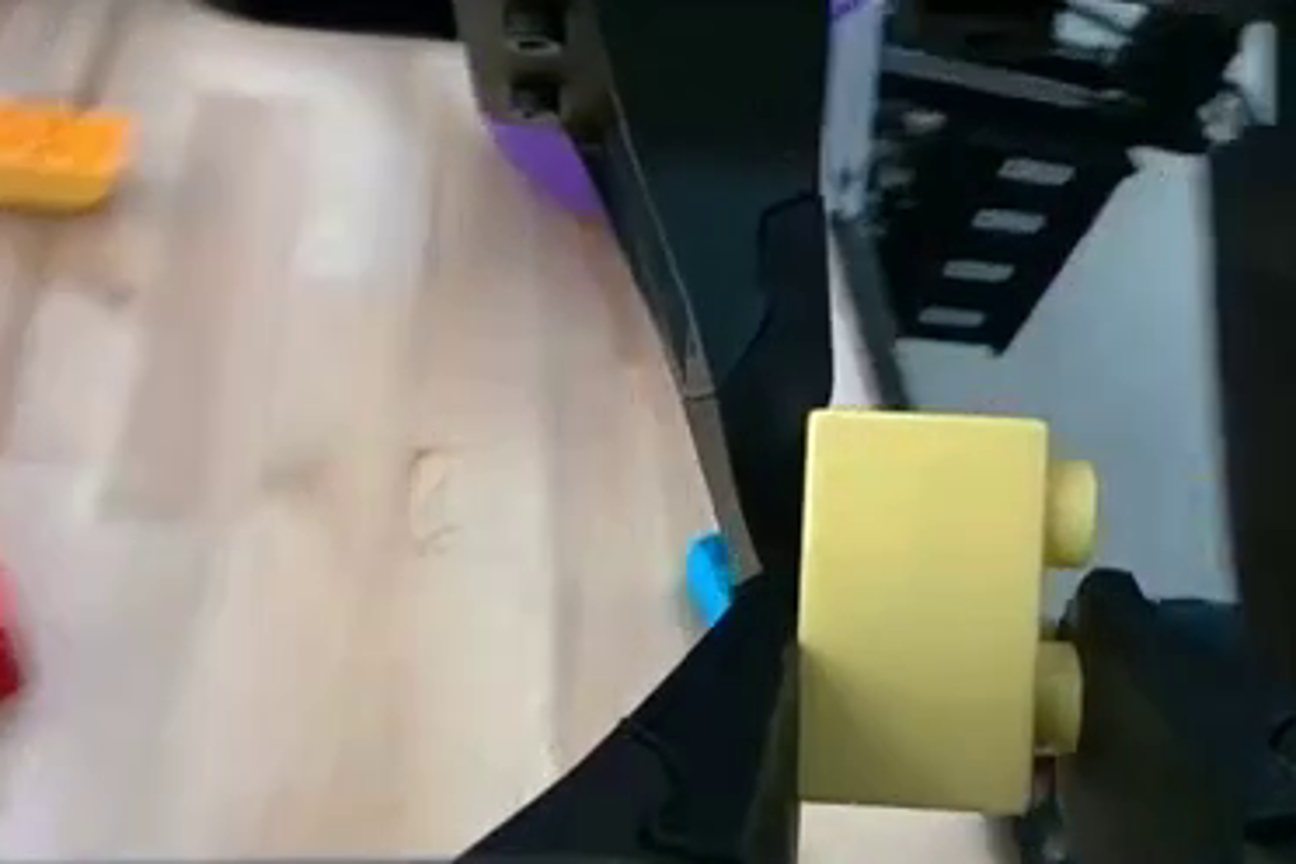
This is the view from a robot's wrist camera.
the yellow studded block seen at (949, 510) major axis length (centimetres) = 3.1
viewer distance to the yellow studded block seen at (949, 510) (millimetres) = 89
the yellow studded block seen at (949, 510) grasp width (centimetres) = 1.9
